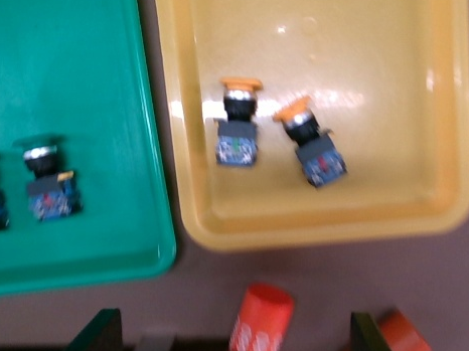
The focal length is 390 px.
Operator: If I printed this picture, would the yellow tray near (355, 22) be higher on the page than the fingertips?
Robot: Yes.
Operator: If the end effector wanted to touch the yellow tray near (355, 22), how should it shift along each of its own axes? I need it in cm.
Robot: Right by 9.6 cm / up by 18.1 cm / forward by 21.4 cm.
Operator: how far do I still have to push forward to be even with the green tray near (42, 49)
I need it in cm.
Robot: Roughly 22.4 cm.
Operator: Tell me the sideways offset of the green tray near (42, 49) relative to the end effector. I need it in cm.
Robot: Left by 19.8 cm.
